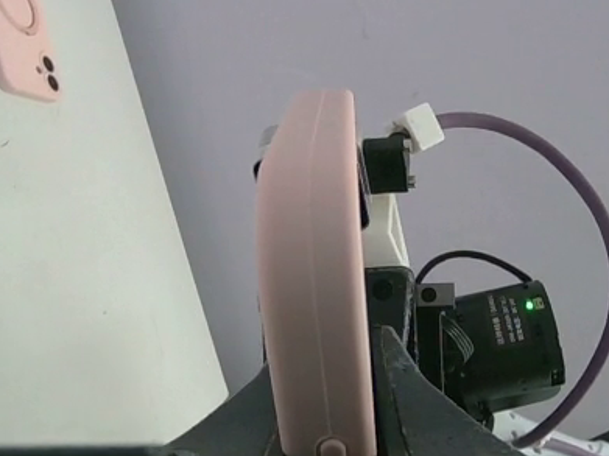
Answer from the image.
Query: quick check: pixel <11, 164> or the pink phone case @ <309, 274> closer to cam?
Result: The pink phone case @ <309, 274>
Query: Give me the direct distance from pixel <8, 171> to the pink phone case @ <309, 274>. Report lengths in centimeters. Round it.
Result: Roughly 49 cm
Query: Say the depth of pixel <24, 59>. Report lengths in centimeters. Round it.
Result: Roughly 56 cm
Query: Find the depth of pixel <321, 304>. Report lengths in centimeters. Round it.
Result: Roughly 7 cm
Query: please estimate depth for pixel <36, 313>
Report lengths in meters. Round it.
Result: Roughly 0.49 m
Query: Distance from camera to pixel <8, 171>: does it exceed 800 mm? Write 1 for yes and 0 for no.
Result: 0
